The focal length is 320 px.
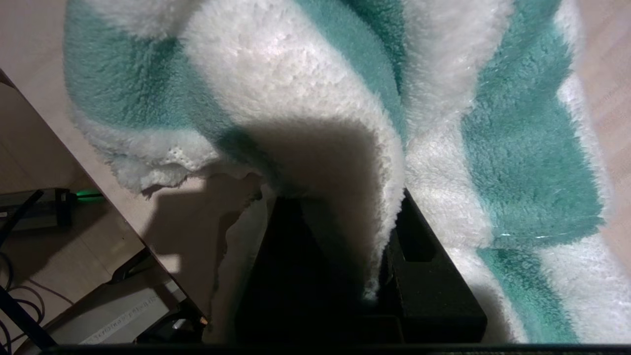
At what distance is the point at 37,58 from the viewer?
0.413ft

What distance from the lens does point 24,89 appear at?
0.129m

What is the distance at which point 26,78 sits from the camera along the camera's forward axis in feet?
0.417

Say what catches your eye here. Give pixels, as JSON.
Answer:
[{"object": "cloth", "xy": [517, 147]}]
